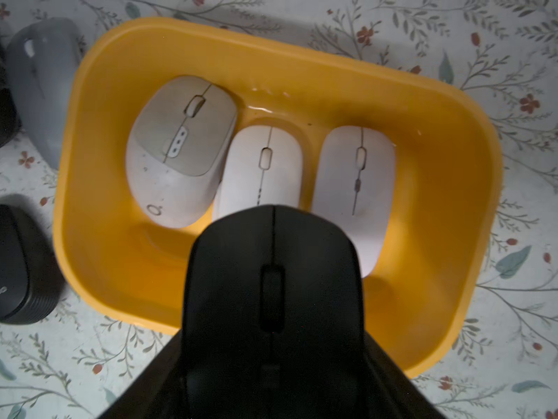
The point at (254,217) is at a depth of 7.6 cm.
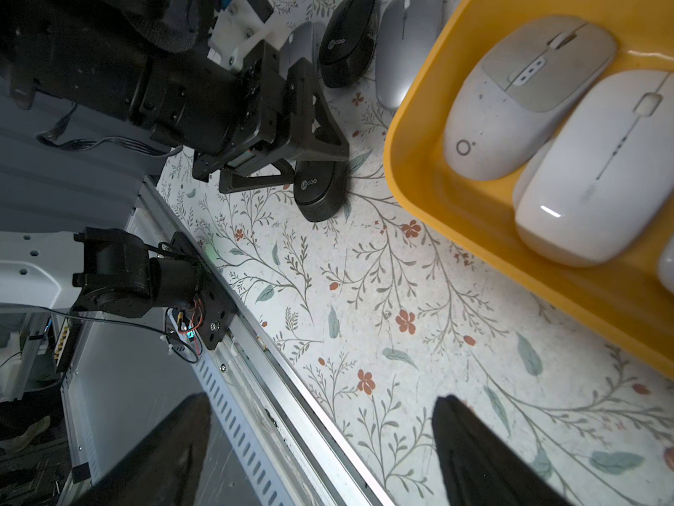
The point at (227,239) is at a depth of 39.3 cm.
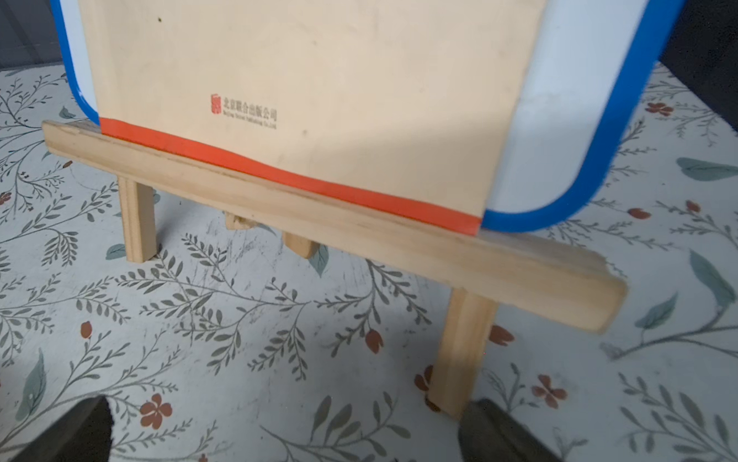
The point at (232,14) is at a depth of 11.3 cm.
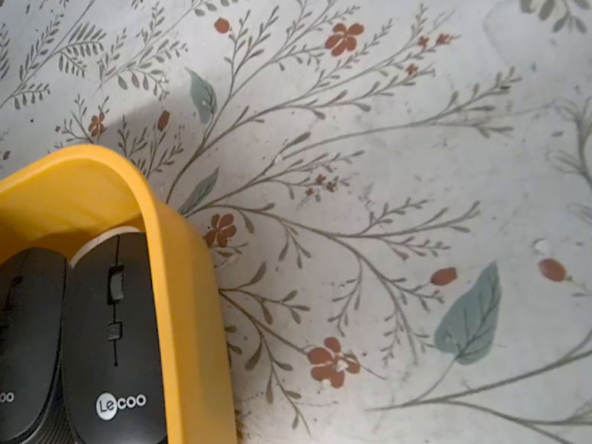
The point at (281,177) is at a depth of 24.0 cm.
